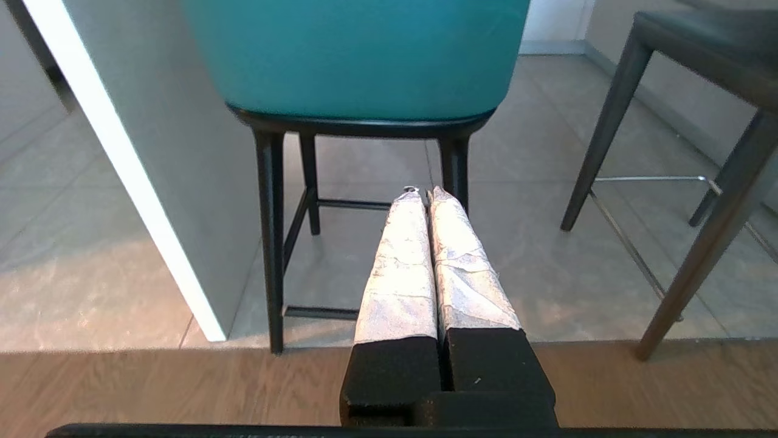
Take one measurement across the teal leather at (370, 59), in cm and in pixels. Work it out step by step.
Actual size ≈ 34.2 cm
Edge pixels: (205, 59), (515, 59)
Size in the image = 515 − 205 = 310 px
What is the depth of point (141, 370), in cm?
79.8
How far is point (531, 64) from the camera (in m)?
2.119
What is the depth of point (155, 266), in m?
1.016
